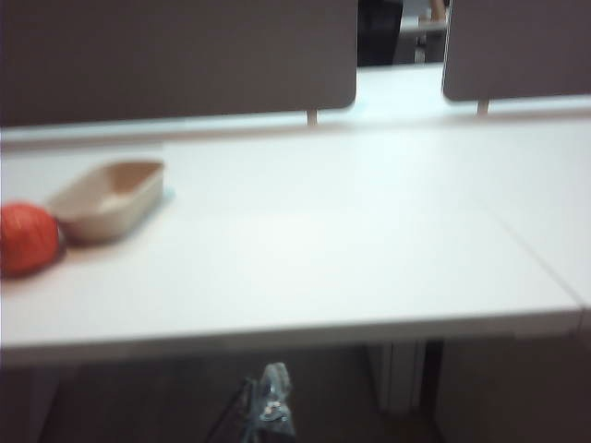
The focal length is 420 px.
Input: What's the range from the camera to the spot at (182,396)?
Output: About 1.186 metres from the camera.
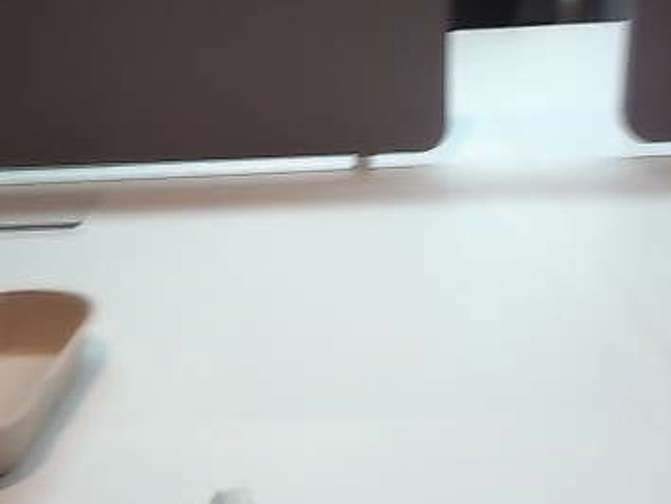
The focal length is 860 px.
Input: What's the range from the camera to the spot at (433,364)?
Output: About 0.669 metres from the camera.
